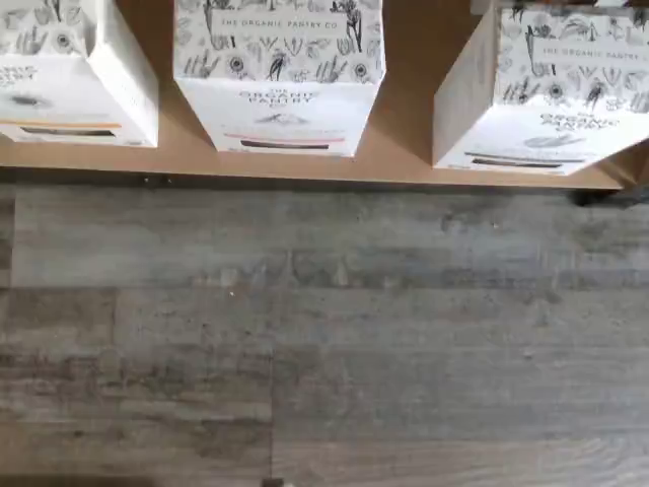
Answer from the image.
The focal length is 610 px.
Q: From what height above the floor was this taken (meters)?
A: About 0.593 m
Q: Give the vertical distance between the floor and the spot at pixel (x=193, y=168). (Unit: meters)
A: About 0.069 m
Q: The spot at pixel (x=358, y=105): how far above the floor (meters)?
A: About 0.213 m
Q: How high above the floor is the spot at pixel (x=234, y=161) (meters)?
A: About 0.071 m
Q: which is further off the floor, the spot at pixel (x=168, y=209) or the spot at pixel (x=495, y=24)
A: The spot at pixel (x=495, y=24)
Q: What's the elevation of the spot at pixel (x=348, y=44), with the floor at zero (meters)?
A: About 0.256 m
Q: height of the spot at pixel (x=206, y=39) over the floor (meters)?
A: About 0.254 m
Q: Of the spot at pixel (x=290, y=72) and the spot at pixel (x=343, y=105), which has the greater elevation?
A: The spot at pixel (x=290, y=72)
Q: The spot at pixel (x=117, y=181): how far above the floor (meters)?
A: About 0.000 m
